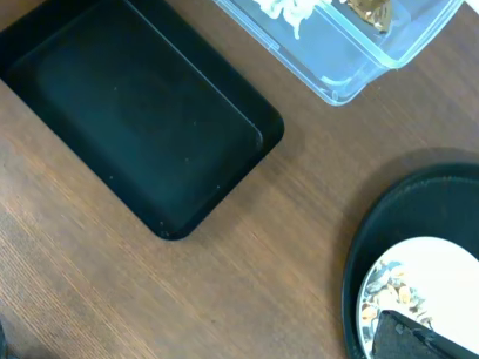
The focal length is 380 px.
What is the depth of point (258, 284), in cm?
40.6
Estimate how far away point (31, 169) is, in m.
0.385
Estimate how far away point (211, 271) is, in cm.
39.9
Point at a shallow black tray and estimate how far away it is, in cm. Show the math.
Position in the image: (134, 116)
Edges: (74, 152), (195, 31)
Size in pixels = sqrt((195 - 74)^2 + (152 - 31)^2) = 171 px
Real size ≈ 19.2 cm
Distance = focal length * real size / size in pixels = 380 * 19.2 / 171 = 42.7 cm
